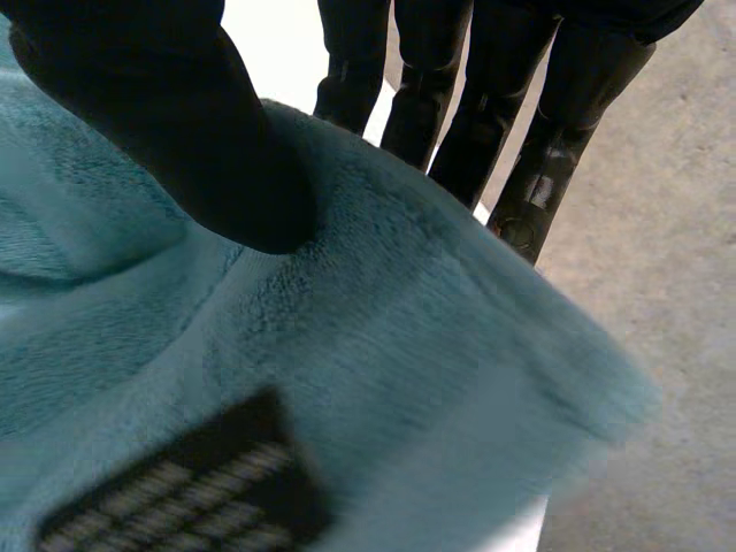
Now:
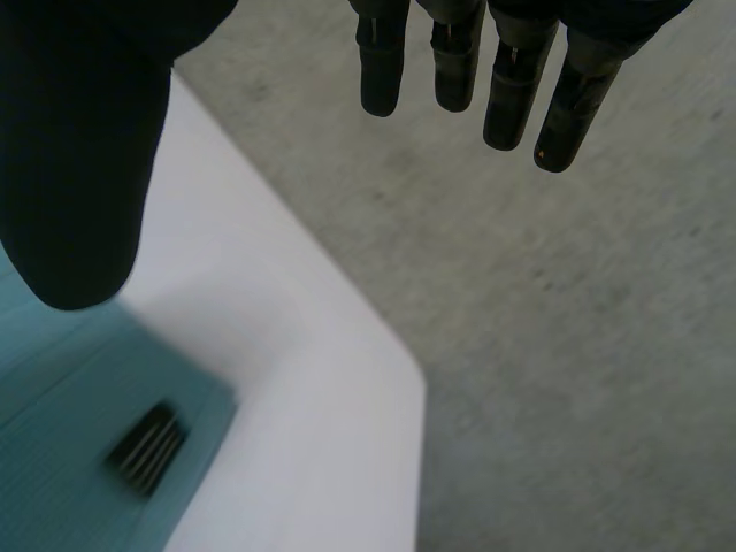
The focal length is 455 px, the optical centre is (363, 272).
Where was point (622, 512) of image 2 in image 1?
out of view
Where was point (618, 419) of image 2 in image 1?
out of view
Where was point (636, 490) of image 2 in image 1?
out of view
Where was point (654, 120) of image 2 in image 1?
out of view
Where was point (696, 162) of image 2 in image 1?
out of view
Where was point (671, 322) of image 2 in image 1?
out of view
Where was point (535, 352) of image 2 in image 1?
[717, 328]
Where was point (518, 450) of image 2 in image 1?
[681, 429]
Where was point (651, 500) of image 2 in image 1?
out of view
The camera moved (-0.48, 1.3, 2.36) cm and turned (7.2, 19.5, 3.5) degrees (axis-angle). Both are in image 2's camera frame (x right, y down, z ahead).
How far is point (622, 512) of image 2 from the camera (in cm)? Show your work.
In image 1: out of view, so can't triangulate
Depth by eye ~ 68.1 cm
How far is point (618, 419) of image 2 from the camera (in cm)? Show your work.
In image 1: out of view, so can't triangulate
Depth by eye ~ 63.5 cm
